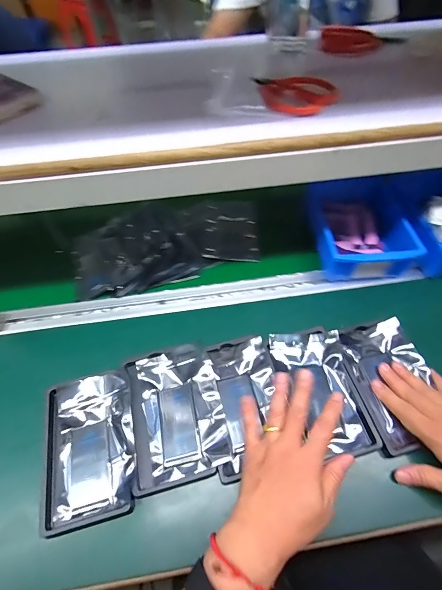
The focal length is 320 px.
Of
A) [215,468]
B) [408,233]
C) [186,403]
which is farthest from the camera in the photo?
[408,233]

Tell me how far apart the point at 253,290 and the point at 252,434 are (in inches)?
8.99

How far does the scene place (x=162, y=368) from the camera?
0.413m

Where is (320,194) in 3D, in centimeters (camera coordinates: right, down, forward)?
(17.3, -17.4, 56.0)

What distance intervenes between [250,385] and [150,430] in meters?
0.132

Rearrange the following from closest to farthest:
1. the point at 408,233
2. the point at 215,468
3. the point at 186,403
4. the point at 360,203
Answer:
the point at 215,468 → the point at 186,403 → the point at 408,233 → the point at 360,203

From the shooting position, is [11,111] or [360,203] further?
[360,203]

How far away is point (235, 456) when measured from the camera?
1.199 feet

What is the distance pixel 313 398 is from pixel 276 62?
0.480 m

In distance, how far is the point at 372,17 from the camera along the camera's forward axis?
890 millimetres

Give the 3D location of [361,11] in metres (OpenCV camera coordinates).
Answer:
(0.368, -0.745, 0.850)

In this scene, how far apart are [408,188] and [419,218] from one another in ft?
0.188

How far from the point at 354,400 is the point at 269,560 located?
0.655ft

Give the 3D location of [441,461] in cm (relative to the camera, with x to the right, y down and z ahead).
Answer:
(23.1, 17.4, 33.9)

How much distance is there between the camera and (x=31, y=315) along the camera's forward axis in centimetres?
48.6

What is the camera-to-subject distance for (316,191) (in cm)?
55.6

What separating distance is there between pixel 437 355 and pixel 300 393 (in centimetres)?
46.0

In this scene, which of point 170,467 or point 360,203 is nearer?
point 170,467

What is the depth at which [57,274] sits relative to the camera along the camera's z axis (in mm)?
615

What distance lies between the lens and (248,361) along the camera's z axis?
429mm

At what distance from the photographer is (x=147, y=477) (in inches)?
14.14

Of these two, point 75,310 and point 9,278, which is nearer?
point 75,310

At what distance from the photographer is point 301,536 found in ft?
0.891
